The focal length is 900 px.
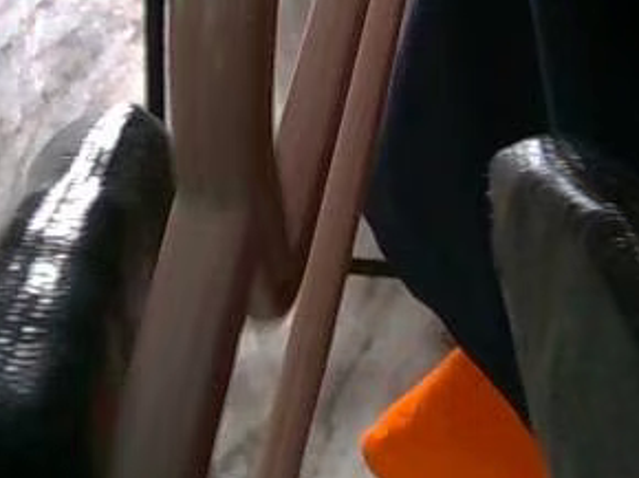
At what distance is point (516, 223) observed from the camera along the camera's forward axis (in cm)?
9.2

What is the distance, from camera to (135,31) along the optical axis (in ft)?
3.31

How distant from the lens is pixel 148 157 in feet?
0.29

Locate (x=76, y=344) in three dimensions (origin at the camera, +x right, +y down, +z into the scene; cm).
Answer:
(-1.8, 0.8, 6.7)

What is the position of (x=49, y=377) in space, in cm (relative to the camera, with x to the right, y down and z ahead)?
(-1.9, 1.0, 6.3)

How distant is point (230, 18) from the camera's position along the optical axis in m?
0.08

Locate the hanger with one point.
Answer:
(219,53)

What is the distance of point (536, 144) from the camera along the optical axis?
0.10 metres

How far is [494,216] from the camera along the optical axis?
0.10 metres

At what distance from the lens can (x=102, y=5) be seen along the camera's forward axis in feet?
3.35

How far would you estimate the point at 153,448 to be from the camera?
7.3 cm
